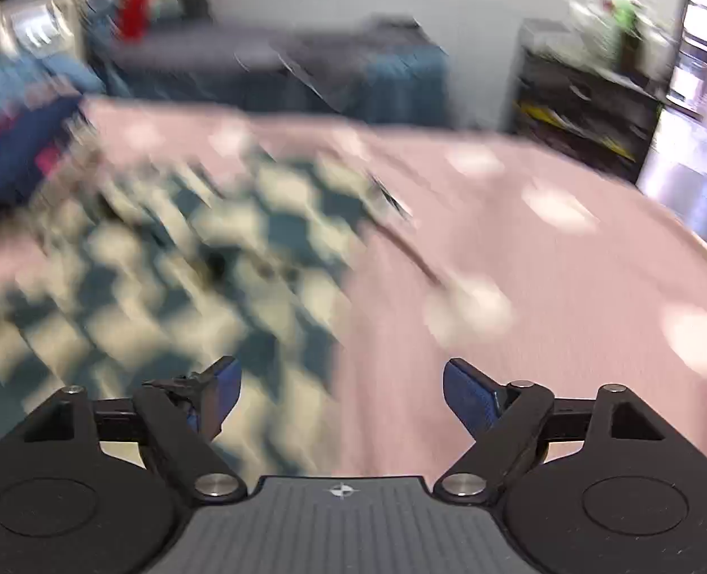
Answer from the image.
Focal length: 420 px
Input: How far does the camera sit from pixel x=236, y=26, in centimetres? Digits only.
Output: 165.6
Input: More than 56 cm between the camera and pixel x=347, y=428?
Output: No
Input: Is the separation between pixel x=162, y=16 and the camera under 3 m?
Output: Yes
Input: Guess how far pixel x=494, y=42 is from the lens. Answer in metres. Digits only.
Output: 1.206
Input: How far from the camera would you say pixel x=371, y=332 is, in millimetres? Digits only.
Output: 303
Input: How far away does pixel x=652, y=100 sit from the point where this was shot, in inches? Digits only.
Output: 25.9
